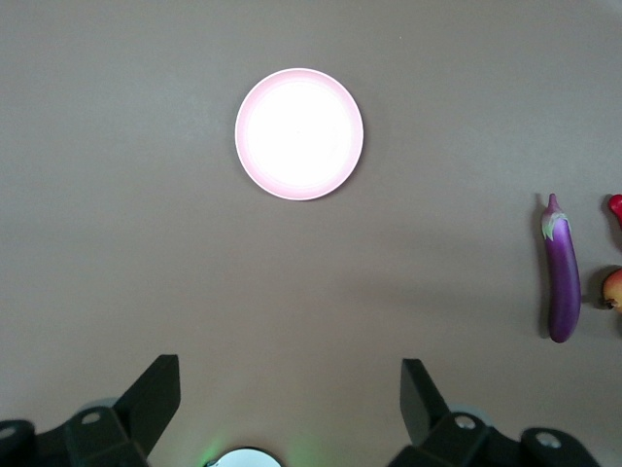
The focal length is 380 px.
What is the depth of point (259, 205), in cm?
62.4
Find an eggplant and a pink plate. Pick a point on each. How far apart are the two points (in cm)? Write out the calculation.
Eggplant: pixel (565, 310), depth ≈ 60.6 cm
Pink plate: pixel (298, 125), depth ≈ 59.4 cm
Difference in the image plane ≈ 52.3 cm
Depth difference = 60.6 − 59.4 = 1.2 cm
Total distance = √(difference in the image plane² + depth difference²) = √(52.3² + 1.2²) = 52.3 cm
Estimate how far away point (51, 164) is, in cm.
62.4
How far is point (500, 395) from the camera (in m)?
0.67
